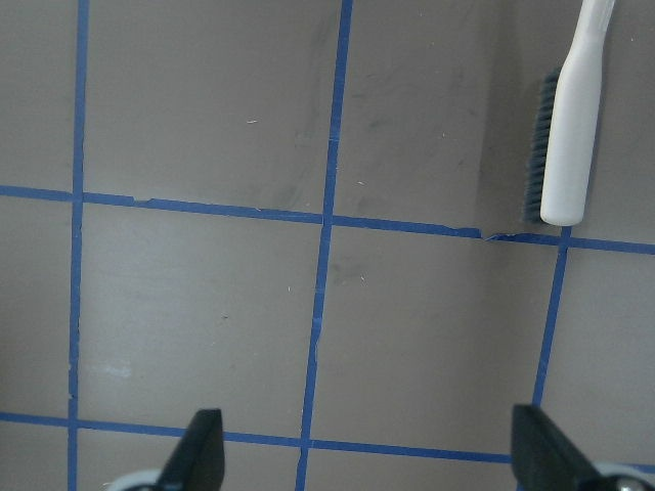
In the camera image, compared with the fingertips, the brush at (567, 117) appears higher.
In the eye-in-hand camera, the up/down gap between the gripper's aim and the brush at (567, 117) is 0.142m up.
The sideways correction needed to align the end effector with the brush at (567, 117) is 0.187m to the right.
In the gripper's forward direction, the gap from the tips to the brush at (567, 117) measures 0.259m.
